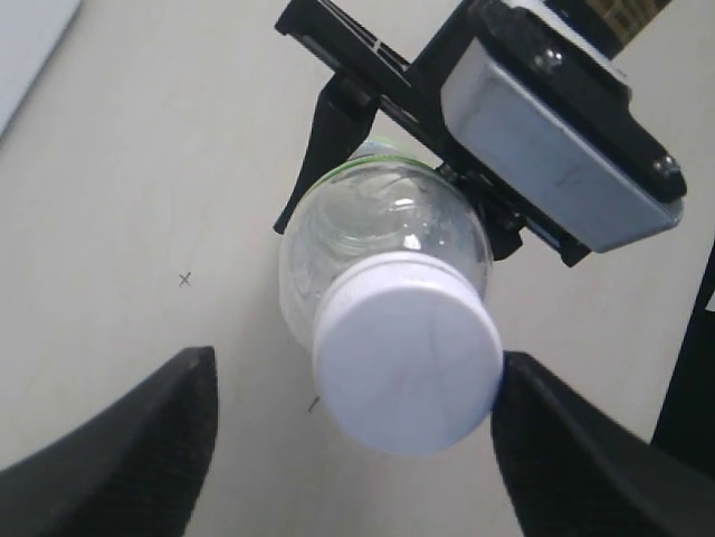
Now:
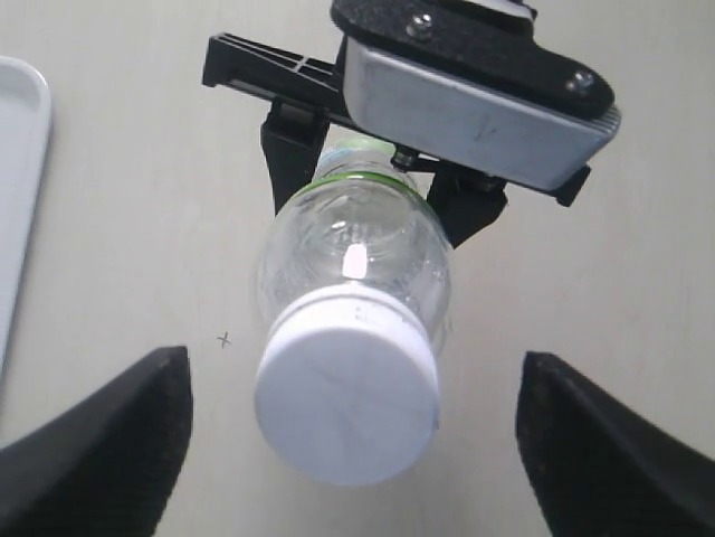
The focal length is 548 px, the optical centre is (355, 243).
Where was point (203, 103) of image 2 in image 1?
[240, 42]
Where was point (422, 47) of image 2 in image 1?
[548, 82]
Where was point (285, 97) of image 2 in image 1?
[349, 72]
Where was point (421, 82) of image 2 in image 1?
[533, 113]
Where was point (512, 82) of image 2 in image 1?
[612, 144]
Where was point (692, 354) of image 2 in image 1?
hidden
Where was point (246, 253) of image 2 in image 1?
[234, 205]
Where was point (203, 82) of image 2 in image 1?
[276, 26]
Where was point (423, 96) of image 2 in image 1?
[528, 127]
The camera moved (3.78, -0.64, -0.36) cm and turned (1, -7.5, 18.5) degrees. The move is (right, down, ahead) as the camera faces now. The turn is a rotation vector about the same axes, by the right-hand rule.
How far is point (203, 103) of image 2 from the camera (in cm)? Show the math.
In image 1: (240, 42)
Lens distortion: small
Corrected for the turn = (240, 42) rotated by (-1, 7.5, -18.5) degrees = (258, 92)
Shift in x = 258 - 203 = 55 px
Pixels from centre = 258 - 355 = -97 px
Depth = (focal length * move right - pixels from centre * move ahead) / shift = (548 * 3.78 - (-97) * (-0.36)) / 55 = (2071.44 - 34.92) / 55 = 2036.52 / 55 = 37.0 cm
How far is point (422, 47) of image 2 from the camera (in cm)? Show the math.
In image 1: (548, 82)
Lens distortion: small
Corrected for the turn = (548, 82) rotated by (-1, 7.5, -18.5) degrees = (566, 18)
Shift in x = 566 - 422 = 144 px
Pixels from centre = 566 - 355 = 211 px
Depth = (focal length * move right - pixels from centre * move ahead) / shift = (548 * 3.78 - 211 * (-0.36)) / 144 = (2071.44 - (-75.96)) / 144 = 2147.4 / 144 = 14.9 cm
